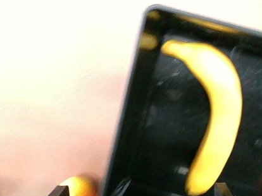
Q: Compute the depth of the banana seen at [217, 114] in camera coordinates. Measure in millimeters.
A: That's 266 mm.
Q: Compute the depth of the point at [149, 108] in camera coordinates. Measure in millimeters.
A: That's 316 mm.
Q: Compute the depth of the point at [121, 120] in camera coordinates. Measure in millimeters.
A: That's 226 mm.
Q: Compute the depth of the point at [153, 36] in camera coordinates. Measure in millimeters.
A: That's 246 mm.
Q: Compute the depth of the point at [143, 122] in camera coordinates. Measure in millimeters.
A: That's 321 mm.
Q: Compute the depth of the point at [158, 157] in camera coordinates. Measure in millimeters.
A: That's 328 mm.
